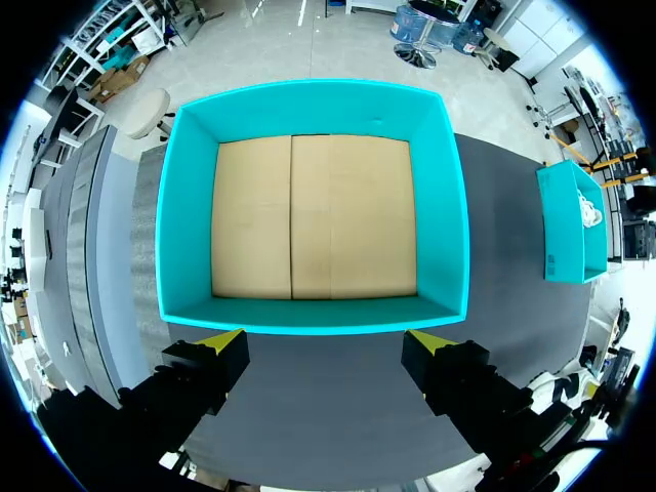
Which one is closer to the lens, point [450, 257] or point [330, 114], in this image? Looks like point [450, 257].
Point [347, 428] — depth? About 34.5 cm.
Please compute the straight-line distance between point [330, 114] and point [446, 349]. Just about 32.5 cm.
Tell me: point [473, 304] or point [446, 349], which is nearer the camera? Point [446, 349] is closer.
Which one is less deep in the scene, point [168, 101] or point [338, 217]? Point [338, 217] is closest.
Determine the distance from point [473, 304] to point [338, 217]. 31.3 cm or so.
